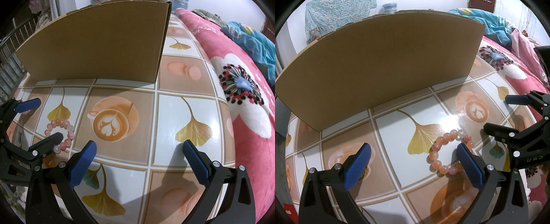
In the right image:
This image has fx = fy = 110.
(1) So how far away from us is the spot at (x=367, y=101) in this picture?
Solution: Approx. 12.7 cm
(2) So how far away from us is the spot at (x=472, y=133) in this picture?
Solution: Approx. 12.1 cm
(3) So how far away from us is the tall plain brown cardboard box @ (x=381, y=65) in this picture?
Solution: Approx. 9.4 cm
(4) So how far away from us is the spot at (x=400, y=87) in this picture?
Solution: Approx. 13.6 cm
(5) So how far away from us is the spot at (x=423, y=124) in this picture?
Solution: Approx. 12.8 cm
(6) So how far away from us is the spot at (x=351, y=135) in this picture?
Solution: Approx. 12.1 cm
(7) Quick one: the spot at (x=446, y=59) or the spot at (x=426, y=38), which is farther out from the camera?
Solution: The spot at (x=446, y=59)
